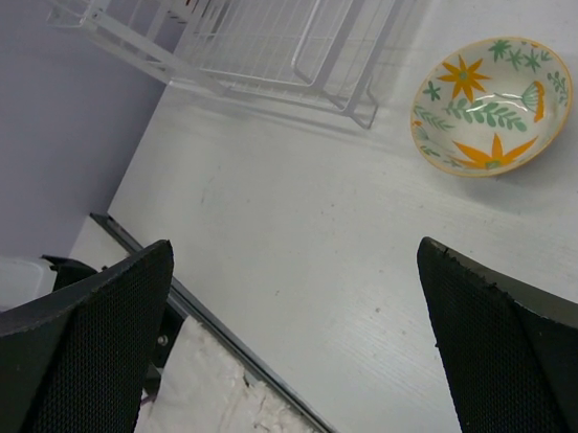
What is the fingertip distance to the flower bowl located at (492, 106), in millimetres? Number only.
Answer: 290
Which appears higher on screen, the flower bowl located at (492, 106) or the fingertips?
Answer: the flower bowl located at (492, 106)
